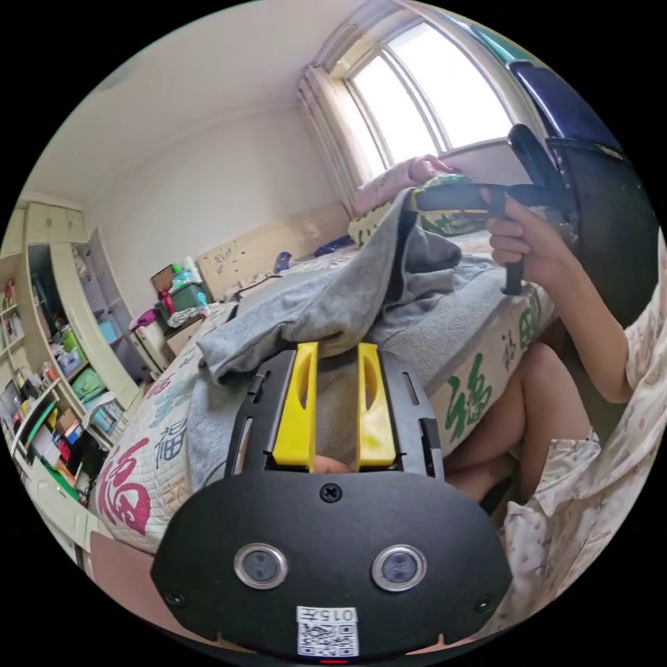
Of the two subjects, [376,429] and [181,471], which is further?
[181,471]

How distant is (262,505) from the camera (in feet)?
0.134

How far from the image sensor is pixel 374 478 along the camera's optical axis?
0.162ft

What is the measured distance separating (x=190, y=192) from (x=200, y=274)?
48.36 inches

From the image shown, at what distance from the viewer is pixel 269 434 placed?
2.66 inches

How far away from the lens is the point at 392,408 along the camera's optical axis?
0.259 feet

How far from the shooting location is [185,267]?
1955mm

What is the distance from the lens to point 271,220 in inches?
91.33

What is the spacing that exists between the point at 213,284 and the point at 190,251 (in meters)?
0.590

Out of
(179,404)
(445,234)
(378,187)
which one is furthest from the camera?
(378,187)

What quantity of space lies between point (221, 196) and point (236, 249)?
0.835 metres

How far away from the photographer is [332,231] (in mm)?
2673

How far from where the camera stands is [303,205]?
2435 mm

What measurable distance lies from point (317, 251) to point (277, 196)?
1052 millimetres

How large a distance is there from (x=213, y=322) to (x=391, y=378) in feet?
4.508

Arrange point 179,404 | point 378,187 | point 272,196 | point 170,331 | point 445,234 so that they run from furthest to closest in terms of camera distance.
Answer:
point 272,196 → point 170,331 → point 378,187 → point 445,234 → point 179,404

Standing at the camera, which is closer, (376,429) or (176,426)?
(376,429)

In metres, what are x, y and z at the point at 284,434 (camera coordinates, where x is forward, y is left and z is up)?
(0.069, 0.020, -0.036)

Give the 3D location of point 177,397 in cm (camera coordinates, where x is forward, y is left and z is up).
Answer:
(35.9, 37.8, -13.5)

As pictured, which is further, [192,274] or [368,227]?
[192,274]

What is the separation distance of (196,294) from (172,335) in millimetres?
556

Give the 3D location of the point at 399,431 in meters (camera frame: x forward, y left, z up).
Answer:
(0.069, -0.024, -0.036)

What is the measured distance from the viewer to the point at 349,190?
2065 mm
